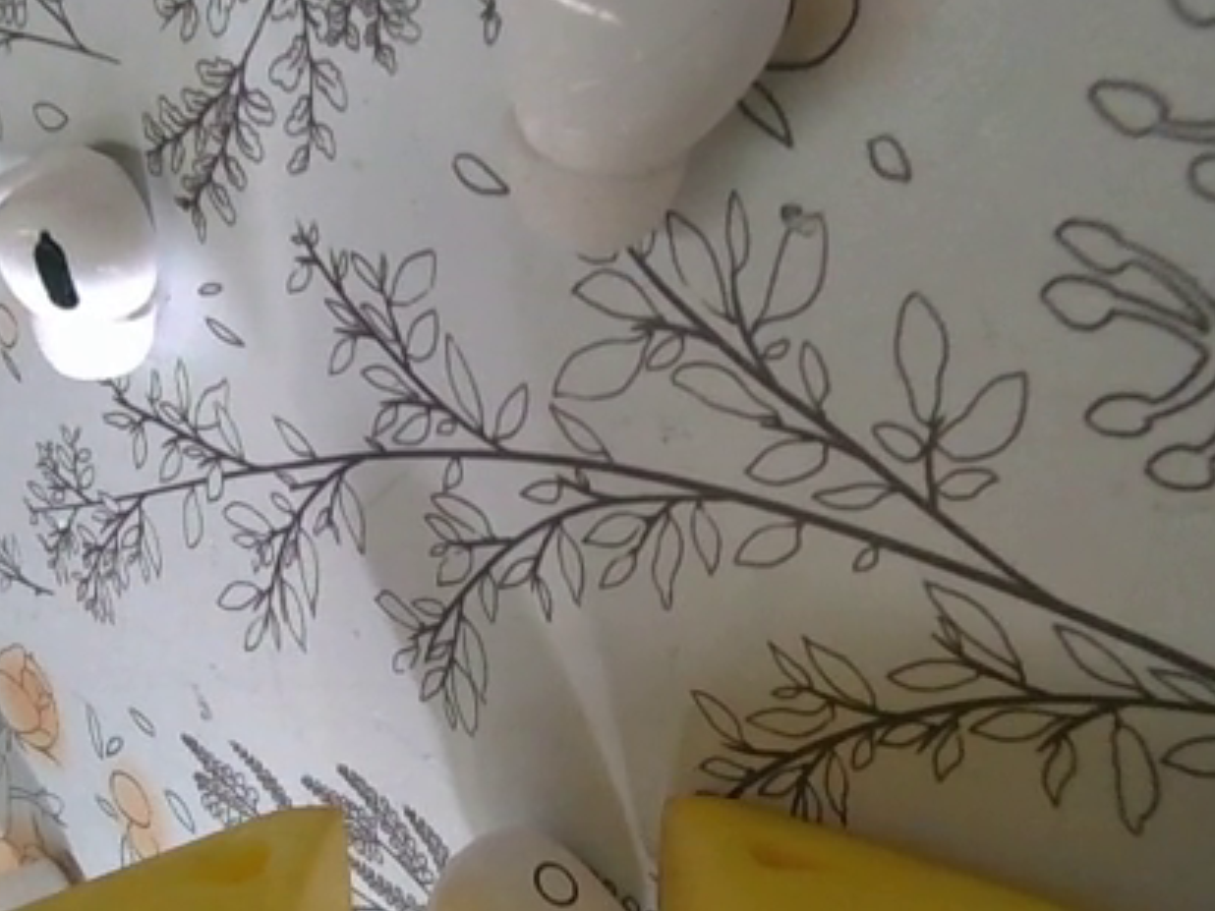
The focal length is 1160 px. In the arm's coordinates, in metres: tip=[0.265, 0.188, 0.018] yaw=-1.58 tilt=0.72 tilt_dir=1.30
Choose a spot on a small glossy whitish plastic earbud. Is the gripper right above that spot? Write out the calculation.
Small glossy whitish plastic earbud: at (644, 1)
Where the gripper would land: (514, 853)
Error right in the picture ≈ 0.014 m
Error up in the picture ≈ 0.064 m
Picture right, in the arm's axes = (cos(yaw), sin(yaw)) = (cos(-1.58), sin(-1.58)) = (-0.009, -1.000)
Picture up, in the arm's axes = (-sin(yaw), cos(yaw)) = (1.000, -0.009)
Move = error right * picture right + error up * picture up = 0.014 * (-0.009, -1.000) + 0.064 * (1.000, -0.009) = (0.064, -0.015) m
Goal = tip + move = (0.265, 0.188) + (0.064, -0.015) = (0.329, 0.173) m
Distance to move = sqrt(0.064^2 + (-0.015)^2) = 0.066 m
Lined up (within 0.02 m)? 0.066 >= 0.02, so no
